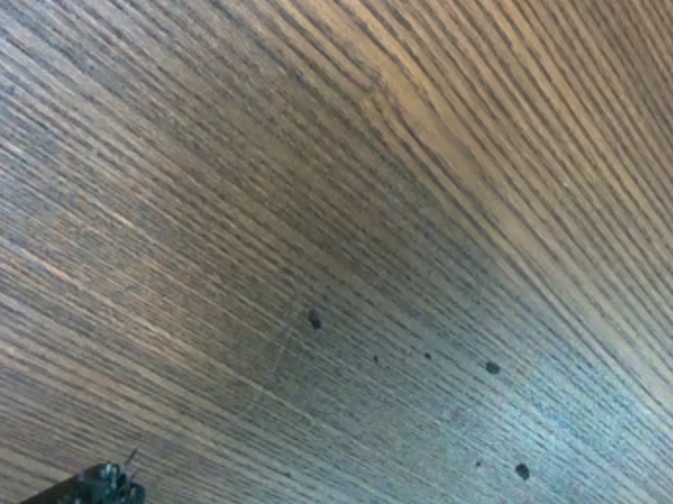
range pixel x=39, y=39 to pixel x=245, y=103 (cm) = 3
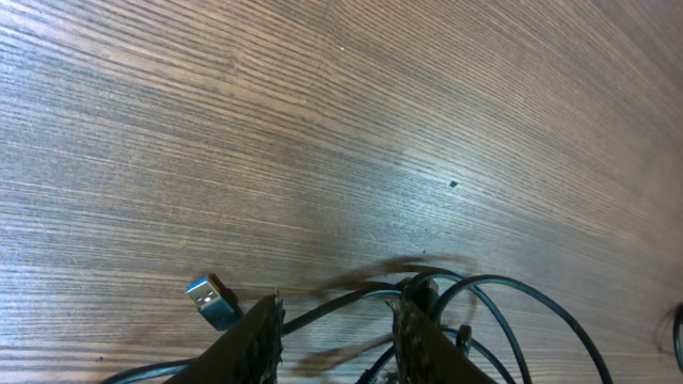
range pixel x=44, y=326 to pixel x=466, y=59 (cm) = 25
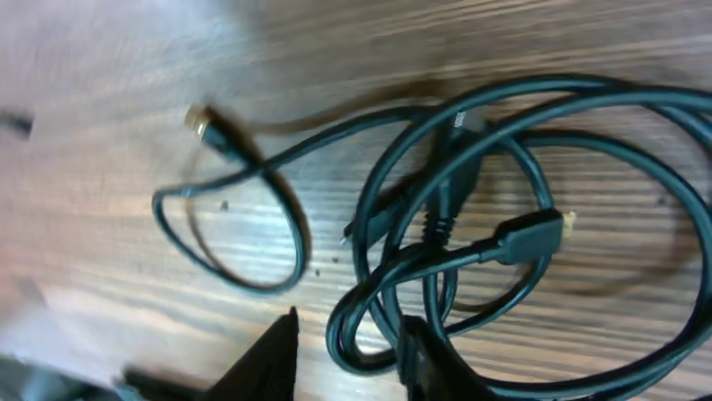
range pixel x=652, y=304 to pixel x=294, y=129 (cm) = 17
